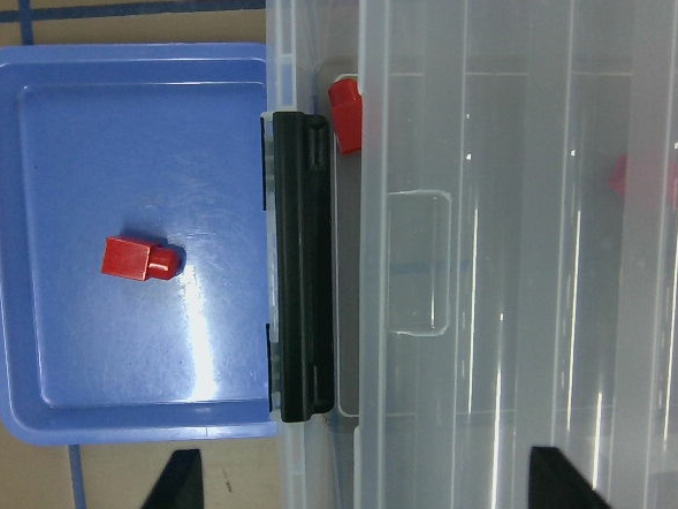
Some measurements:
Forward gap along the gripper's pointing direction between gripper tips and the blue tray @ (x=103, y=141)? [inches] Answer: Looks like 12.4 in.
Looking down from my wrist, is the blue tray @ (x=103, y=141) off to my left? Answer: yes
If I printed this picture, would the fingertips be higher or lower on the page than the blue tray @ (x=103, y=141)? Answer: The fingertips are lower in the picture.
